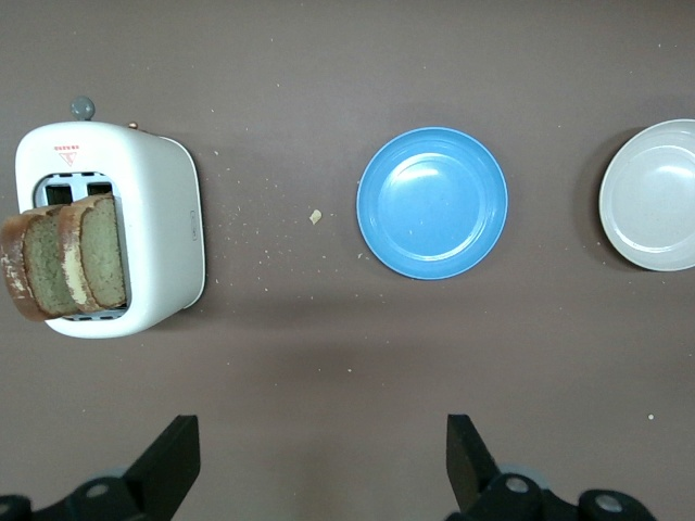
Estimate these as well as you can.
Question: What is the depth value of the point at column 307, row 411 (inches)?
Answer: 24.4 inches.

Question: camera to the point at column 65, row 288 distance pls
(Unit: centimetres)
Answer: Roughly 40.8 centimetres.

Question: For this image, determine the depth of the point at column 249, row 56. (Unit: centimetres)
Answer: 54.6 centimetres, roughly.

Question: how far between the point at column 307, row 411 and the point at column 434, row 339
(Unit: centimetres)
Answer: approx 21.5 centimetres

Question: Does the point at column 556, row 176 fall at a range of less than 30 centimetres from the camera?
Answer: No.

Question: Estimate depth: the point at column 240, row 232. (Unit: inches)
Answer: It's roughly 22.8 inches from the lens.

